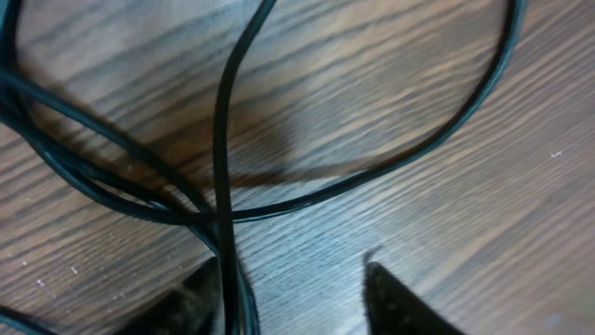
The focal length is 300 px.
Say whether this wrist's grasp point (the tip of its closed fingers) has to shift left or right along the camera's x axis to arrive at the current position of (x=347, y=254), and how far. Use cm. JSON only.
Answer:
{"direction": "right", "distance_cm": 2.5}

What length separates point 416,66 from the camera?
0.412ft

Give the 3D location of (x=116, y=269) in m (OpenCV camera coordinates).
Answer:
(-0.074, 0.041, 0.122)

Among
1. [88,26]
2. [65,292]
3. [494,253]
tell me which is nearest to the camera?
[88,26]

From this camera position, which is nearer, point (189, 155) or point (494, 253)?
point (189, 155)

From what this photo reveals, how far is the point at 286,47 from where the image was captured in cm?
11.2

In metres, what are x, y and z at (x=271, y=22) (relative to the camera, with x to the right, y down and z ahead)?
(-0.010, -0.052, 0.108)

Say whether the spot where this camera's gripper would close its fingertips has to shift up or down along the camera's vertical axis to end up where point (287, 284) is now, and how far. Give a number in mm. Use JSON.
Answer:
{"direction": "down", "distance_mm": 21}

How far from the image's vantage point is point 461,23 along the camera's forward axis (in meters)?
0.124

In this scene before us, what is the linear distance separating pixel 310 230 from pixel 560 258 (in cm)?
16.2

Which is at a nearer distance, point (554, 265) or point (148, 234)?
point (148, 234)

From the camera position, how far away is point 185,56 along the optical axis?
10.5 cm

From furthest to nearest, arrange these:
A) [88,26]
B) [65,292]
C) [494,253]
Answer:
[494,253] → [65,292] → [88,26]

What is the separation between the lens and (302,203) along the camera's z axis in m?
0.131

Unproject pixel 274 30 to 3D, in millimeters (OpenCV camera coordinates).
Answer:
(-9, -50, 109)

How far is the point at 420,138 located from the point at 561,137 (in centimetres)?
8.3

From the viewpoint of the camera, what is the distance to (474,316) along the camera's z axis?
18.0 cm

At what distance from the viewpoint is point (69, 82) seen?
0.100 meters

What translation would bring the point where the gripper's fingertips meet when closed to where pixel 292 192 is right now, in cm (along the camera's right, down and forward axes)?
(-0.2, -2.3, 3.4)

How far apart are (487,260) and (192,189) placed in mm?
162

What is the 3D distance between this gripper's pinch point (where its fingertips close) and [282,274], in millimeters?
49

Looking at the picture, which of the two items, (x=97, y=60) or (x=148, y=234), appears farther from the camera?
(x=148, y=234)

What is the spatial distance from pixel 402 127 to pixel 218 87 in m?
0.078

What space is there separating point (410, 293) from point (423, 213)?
0.284ft

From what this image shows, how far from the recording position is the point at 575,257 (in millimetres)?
184

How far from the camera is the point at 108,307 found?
126mm

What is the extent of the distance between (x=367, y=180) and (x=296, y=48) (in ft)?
0.209
